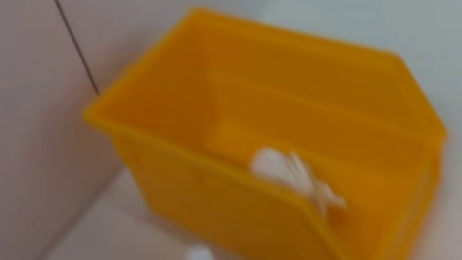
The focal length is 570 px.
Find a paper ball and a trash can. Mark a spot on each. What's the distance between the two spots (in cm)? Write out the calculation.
Paper ball: pixel (292, 174), depth ≈ 43.7 cm
Trash can: pixel (188, 115), depth ≈ 49.4 cm
Gap across the image ≈ 9.3 cm
Depth gap = 49.4 − 43.7 = 5.7 cm
Total distance = √(gap across the image² + depth gap²) = √(9.3² + 5.7²) = 10.9 cm
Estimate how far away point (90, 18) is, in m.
0.459
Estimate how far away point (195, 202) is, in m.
0.409
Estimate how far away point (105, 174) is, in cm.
51.0
